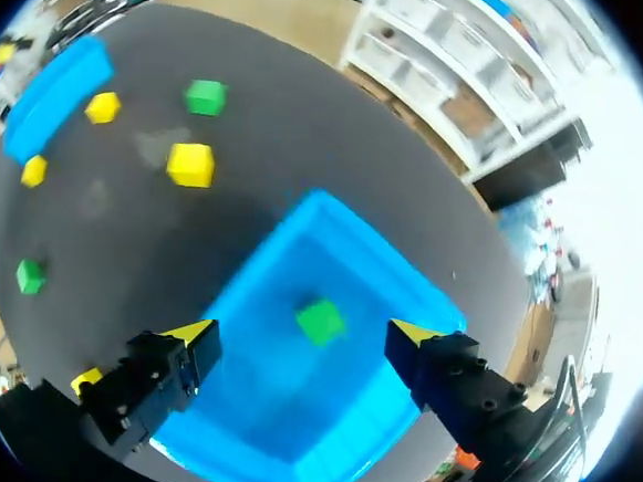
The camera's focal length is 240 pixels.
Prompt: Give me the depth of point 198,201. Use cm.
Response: Roughly 19.7 cm.

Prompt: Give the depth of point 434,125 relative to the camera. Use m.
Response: 1.102 m from the camera.

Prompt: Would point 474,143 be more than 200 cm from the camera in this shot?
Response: No.

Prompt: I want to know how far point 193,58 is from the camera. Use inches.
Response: Approximately 9.0 in.

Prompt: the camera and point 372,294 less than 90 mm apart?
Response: No.

